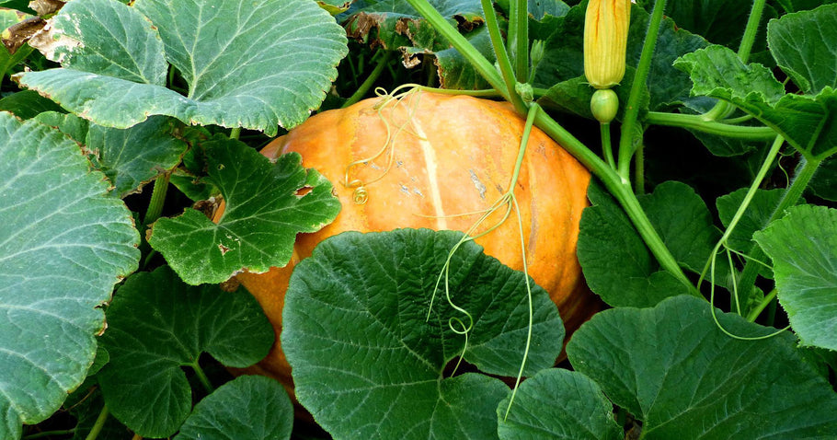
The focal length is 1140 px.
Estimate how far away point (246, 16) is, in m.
1.261
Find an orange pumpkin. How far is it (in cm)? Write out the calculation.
Position in the image: (439, 189)
Opposite edges: (262, 153), (585, 197)
Apparent span = √((585 - 262)² + (197 - 153)²) = 326 px
True span ≈ 36.7 cm
Depth = focal length × true span / apparent span = 1140 × 36.7 / 326 = 128.3 cm
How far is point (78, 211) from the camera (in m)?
1.107
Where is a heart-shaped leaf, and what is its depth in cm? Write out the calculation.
Position in the image: (246, 215)
Opposite edges: (166, 260), (321, 175)
Apparent span = √((321 - 166)² + (260 - 175)²) = 177 px
True span ≈ 18.6 cm
Depth = focal length × true span / apparent span = 1140 × 18.6 / 177 = 119.8 cm
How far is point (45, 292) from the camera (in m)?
1.056
